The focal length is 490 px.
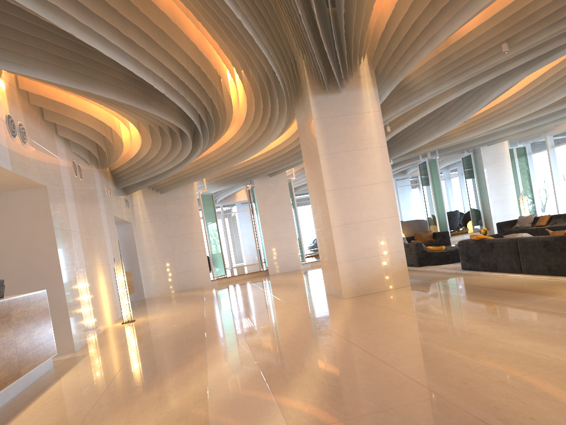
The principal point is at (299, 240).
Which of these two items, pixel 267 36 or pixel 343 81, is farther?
pixel 343 81

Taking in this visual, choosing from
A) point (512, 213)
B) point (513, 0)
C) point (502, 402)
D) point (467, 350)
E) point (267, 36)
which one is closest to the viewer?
point (502, 402)

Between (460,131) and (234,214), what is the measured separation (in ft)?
41.6

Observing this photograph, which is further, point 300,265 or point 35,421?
point 300,265

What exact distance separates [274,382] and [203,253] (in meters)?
13.9

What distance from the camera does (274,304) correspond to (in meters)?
9.27

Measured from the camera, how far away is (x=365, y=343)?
4974 mm

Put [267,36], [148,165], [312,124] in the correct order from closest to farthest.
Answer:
[267,36] → [312,124] → [148,165]

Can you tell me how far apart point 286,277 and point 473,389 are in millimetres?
12344

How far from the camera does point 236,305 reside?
10.1m

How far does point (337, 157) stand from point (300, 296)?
2993 millimetres

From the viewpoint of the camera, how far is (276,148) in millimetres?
14809

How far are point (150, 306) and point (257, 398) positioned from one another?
10342 millimetres

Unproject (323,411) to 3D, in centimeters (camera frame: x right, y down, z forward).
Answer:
(16, 114, 327)

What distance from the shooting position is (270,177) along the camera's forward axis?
1787 cm

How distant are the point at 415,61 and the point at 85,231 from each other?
22.5ft

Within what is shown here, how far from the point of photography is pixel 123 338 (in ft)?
26.7

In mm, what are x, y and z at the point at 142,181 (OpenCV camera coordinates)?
(-4851, -1838, 15136)

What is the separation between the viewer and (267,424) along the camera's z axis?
321cm

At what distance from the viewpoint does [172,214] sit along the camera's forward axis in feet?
57.4

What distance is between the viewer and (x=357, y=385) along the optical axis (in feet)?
12.1

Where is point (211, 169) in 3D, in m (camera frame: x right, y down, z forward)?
(-2.67, -2.16, 14.80)

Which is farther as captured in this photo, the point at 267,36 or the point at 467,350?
the point at 267,36
